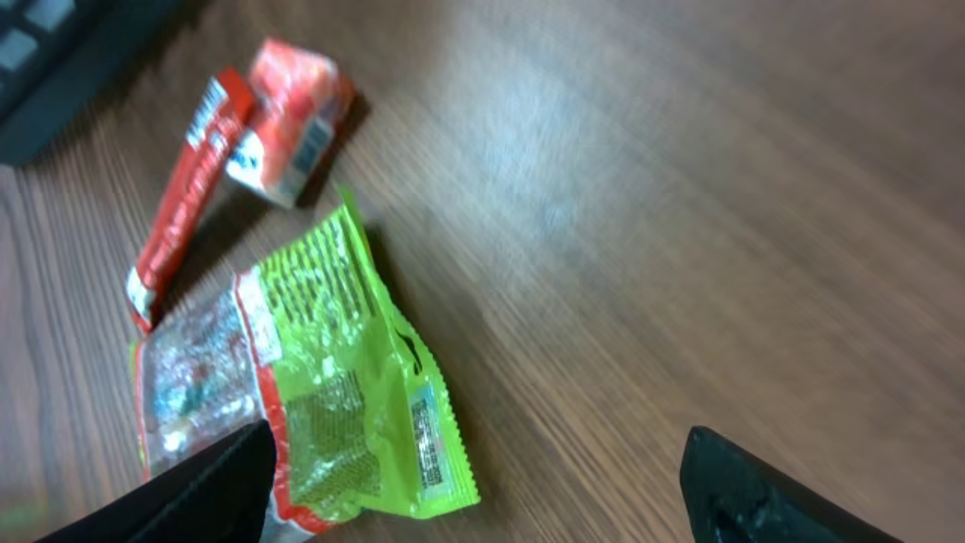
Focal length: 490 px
Bucketing x into two bins where bin 0 is the left half, which does the long red snack packet at column 229, row 104 fall in, column 1 or column 0?
Column 0.

After spinning the image half a turn, is the green snack bag at column 299, row 353 on the right-hand side?
Yes.

